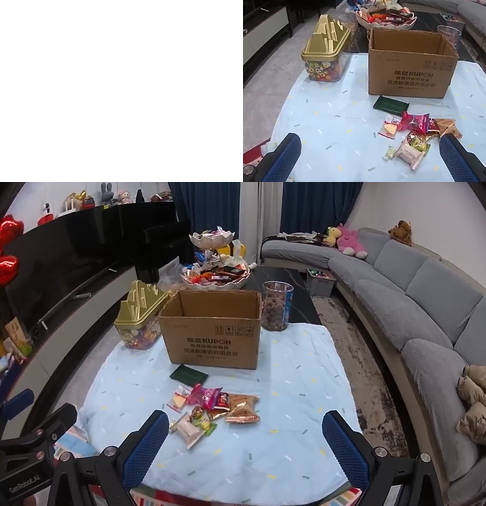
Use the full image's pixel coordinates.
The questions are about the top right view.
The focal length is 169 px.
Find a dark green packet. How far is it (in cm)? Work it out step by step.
Location: (390, 105)
Edges: (375, 101), (406, 110)
Size in pixels = sqrt((406 - 375)^2 + (110 - 101)^2) = 32 px
Physical size ≈ 8.7 cm
Distance = focal length * physical size / size in pixels = 169 * 8.7 / 32 = 45.9 cm
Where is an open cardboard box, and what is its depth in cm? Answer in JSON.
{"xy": [412, 62], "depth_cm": 40.6}
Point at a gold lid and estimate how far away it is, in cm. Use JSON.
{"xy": [326, 54], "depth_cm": 47.7}
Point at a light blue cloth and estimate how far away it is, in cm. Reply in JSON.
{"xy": [345, 147], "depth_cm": 36.8}
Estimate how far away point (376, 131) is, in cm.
40.2
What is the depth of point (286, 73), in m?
1.27
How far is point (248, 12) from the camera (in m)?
1.27
